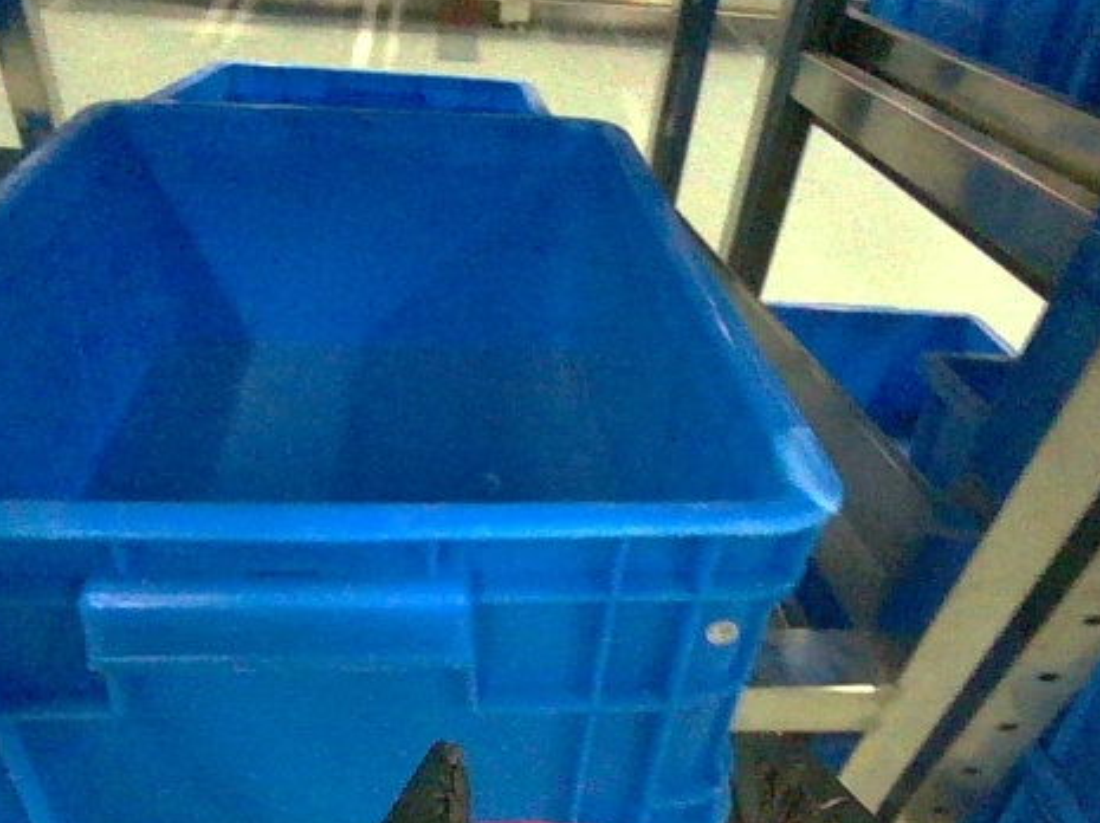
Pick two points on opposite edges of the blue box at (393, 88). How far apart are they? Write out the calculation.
Physical size ≈ 34.5 cm
Opposite edges: (179, 81), (536, 94)
Size in the image = sqrt((536 - 179)^2 + (94 - 81)^2) = 357 px
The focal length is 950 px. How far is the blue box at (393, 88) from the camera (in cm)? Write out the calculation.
Distance = focal length * physical size / size in the image = 950 * 34.5 / 357 = 91.8 cm
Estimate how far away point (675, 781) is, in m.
0.34
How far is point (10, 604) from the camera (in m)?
0.26
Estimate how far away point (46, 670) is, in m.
0.28
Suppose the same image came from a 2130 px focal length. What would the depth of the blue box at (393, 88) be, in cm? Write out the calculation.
Distance = focal length * physical size / size in the image = 2130 * 34.5 / 357 = 205.8 cm
